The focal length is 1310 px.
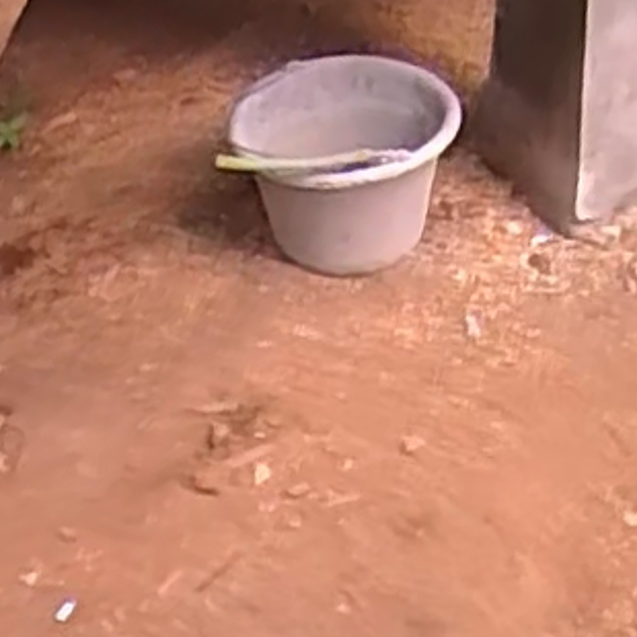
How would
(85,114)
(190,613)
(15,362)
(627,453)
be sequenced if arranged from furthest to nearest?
(85,114), (15,362), (627,453), (190,613)

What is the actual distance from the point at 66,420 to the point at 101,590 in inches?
11.38

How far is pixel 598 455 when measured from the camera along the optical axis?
1.490 m

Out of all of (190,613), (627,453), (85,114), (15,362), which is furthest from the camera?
(85,114)

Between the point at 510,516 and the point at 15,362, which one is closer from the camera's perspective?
the point at 510,516

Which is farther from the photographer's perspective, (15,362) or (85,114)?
(85,114)

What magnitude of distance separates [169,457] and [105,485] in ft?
0.264

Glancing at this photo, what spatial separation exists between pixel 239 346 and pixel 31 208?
0.441 m

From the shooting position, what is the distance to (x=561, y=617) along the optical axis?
130.5cm

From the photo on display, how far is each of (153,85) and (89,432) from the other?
0.716m

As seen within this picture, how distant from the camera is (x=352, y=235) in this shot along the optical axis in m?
1.696

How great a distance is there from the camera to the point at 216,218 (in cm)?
185.1

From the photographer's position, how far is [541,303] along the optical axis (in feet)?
5.567

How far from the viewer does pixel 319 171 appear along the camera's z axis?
1568 millimetres

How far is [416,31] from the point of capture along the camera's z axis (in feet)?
7.053

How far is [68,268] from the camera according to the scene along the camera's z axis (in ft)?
5.790

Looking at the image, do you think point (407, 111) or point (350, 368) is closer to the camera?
point (350, 368)

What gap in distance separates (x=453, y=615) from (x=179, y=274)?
2.038 feet

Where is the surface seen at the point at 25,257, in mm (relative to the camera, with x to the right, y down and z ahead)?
(-400, -83, 1783)

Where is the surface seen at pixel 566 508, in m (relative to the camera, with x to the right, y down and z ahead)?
(0.266, 0.205, 1.424)

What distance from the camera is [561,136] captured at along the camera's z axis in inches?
72.44

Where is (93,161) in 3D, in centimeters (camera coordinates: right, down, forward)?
(-34.5, -24.1, 200.1)

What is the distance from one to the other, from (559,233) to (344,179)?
35.1cm
